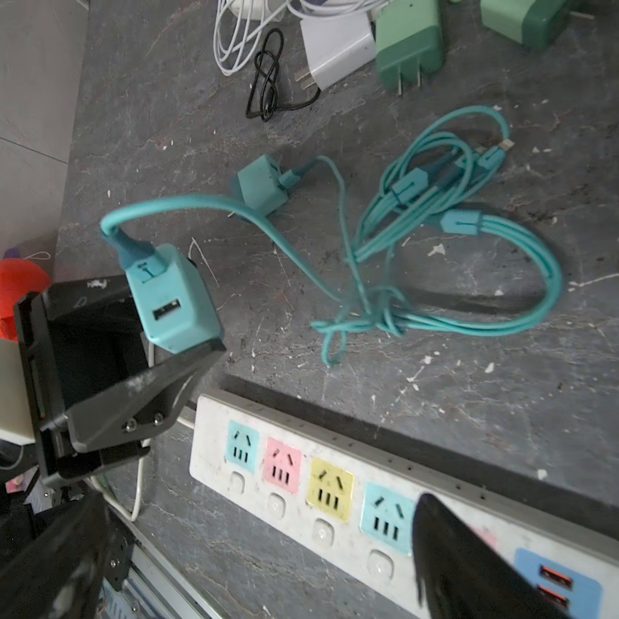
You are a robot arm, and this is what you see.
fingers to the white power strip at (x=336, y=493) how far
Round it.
18 centimetres
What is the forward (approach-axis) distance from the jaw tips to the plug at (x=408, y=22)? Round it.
23 centimetres
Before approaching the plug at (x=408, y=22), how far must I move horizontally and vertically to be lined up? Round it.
right 10 centimetres; up 15 centimetres
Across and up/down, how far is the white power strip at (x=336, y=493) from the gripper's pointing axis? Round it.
right 5 centimetres; down 13 centimetres
